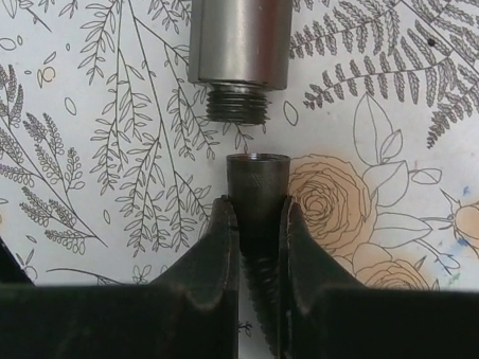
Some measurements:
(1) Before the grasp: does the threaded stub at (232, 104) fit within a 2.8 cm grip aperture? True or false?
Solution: true
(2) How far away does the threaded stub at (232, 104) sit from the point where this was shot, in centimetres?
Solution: 13.5 cm
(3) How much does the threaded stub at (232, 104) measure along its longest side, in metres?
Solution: 0.019 m
